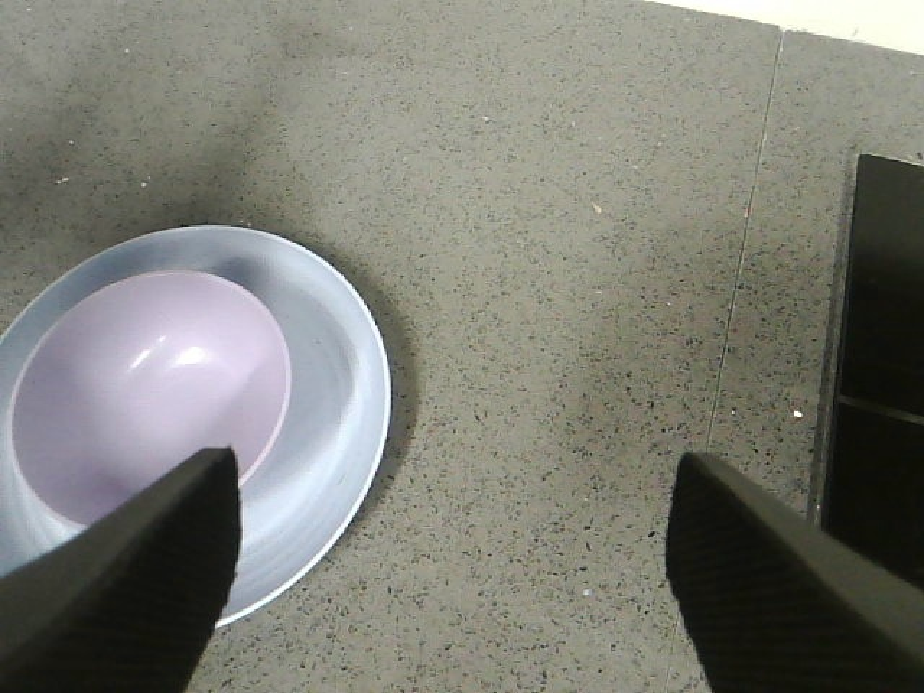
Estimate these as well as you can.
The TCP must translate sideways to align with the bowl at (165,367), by 168 mm to the left.
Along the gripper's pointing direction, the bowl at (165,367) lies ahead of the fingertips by 272 mm.
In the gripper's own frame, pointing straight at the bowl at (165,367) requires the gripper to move down.
